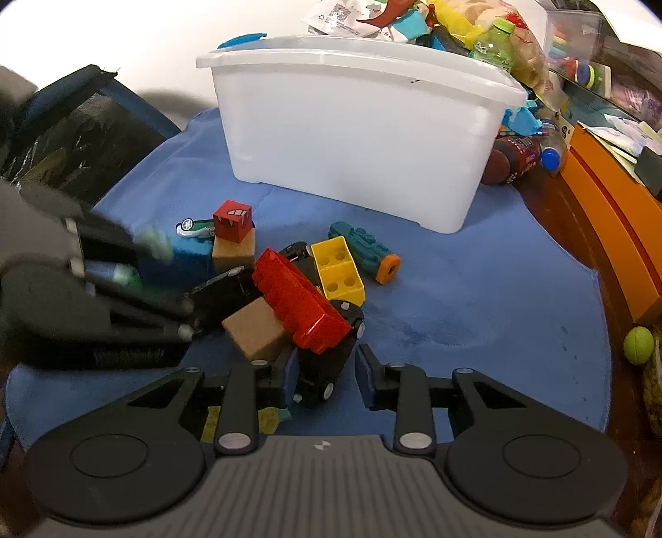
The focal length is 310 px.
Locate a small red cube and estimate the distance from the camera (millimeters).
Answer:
(232, 219), 195 millimeters

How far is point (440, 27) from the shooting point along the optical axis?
384 millimetres

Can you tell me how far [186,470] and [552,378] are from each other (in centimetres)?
22.8

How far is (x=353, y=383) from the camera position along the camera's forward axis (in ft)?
0.57

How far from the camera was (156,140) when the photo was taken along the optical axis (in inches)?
25.86

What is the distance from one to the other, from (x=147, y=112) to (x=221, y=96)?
1.846 ft

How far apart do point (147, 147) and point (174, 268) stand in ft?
2.23

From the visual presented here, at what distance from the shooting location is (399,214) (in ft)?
0.86

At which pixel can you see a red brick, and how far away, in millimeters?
[302, 310], 152 millimeters

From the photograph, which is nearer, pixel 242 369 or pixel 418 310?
pixel 242 369

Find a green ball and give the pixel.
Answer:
(639, 345)

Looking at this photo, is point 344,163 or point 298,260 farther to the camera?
point 344,163

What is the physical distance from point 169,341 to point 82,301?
0.133 ft

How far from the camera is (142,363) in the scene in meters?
0.10

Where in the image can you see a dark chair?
(71,141)

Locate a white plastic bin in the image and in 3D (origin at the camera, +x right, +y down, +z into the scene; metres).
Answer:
[356, 136], at (0.022, -0.109, 0.221)

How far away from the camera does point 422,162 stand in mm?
215

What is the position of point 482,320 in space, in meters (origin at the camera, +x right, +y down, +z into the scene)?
(0.112, 0.031, 0.202)

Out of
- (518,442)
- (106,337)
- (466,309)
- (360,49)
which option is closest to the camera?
(518,442)

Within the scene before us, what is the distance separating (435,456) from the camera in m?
0.05

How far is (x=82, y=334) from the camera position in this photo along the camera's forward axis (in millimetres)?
78

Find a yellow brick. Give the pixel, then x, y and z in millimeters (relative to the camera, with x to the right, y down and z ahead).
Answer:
(337, 268), at (6, -6, 200)

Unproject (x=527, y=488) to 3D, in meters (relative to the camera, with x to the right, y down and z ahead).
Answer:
(0.036, 0.038, 0.037)
